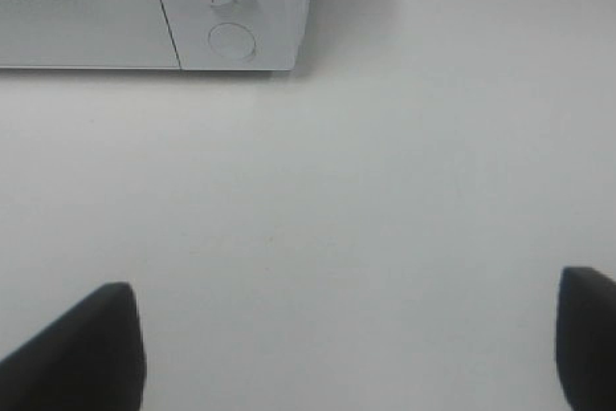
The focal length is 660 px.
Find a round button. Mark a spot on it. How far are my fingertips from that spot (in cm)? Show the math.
Where the fingertips would meet: at (366, 371), depth ≈ 11.6 cm
Round button: at (229, 40), depth ≈ 50.8 cm
Ahead = object depth - fingertip depth = 50.8 - 11.6 = 39.2 cm
Right of the fingertips ≈ -8.8 cm
Down from the fingertips ≈ -12.2 cm
Distance = √(ahead² + right² + down²) = √(39.2² + (-8.8)² + (-12.2)²) = 42.0 cm
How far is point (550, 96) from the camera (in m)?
0.516
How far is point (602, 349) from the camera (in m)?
0.104
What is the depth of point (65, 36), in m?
0.517
